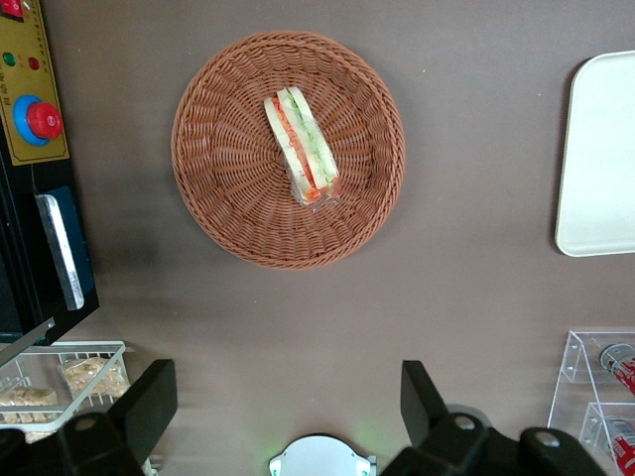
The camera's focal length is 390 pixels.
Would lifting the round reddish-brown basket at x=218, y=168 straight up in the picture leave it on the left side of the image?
Yes.

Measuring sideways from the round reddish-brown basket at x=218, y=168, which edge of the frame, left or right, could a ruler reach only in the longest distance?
Right.

